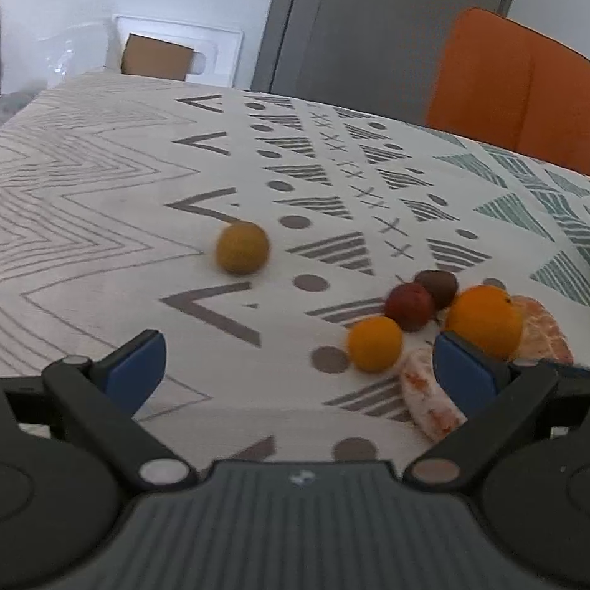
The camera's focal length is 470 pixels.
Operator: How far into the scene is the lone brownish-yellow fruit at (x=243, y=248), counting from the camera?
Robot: 22.2 centimetres.
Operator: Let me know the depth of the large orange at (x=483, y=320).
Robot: 20.9 centimetres.
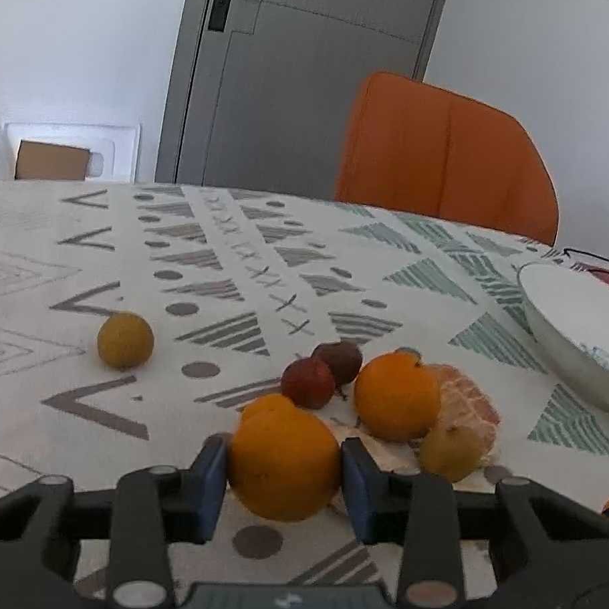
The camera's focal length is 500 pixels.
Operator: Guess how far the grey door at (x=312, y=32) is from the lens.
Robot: 144.0 centimetres.
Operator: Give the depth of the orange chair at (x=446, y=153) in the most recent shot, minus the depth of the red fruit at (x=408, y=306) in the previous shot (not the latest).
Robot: 58.7 centimetres.
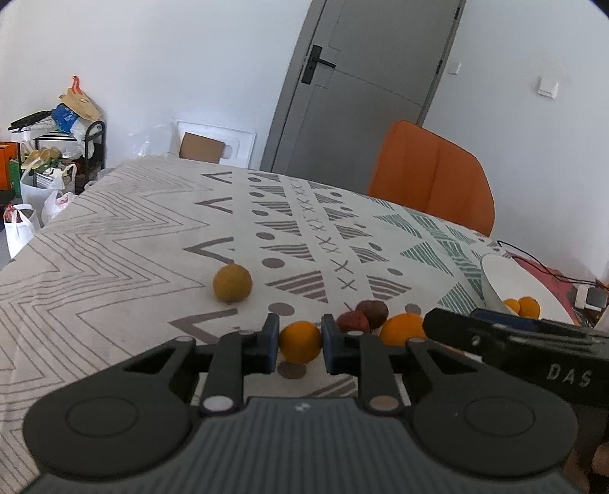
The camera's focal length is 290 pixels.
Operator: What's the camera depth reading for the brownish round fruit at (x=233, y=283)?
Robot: 18.3 centimetres.
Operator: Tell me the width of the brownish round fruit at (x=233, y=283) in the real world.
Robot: 2.7 centimetres.
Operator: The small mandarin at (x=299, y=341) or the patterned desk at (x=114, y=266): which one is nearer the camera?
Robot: The small mandarin.
